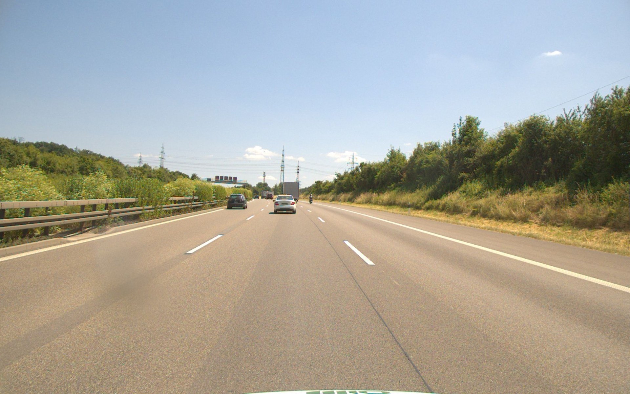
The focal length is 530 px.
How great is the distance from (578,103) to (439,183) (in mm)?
22762

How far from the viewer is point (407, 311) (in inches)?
280

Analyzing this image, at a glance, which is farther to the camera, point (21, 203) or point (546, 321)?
point (21, 203)

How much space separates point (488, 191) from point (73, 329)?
36342mm

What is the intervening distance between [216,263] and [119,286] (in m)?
3.17

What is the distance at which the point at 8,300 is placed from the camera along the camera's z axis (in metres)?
7.58

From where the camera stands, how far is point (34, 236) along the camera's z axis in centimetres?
1629

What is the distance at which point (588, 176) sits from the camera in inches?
1162

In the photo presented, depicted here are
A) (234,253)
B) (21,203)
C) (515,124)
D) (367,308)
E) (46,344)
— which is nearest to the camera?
(46,344)

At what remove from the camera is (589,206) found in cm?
2322

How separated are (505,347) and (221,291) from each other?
450 cm

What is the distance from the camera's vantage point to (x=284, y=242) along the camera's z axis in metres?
16.8

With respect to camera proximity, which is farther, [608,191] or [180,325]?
[608,191]

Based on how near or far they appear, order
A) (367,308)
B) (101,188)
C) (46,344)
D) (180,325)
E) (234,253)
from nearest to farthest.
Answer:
1. (46,344)
2. (180,325)
3. (367,308)
4. (234,253)
5. (101,188)

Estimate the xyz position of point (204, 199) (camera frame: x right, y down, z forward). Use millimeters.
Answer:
(-9763, 417, 44726)

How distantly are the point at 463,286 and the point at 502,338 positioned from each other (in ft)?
10.9

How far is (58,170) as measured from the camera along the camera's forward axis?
78.6 metres

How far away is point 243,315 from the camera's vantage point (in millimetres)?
6644

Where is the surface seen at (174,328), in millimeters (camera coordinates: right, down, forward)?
(-1674, 1474, 6099)

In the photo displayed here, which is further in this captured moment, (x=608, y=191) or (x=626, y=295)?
(x=608, y=191)

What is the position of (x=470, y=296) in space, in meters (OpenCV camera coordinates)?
(2.30, 1.49, 8.11)

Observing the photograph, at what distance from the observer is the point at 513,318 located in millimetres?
6786

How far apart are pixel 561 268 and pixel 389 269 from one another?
3841 mm
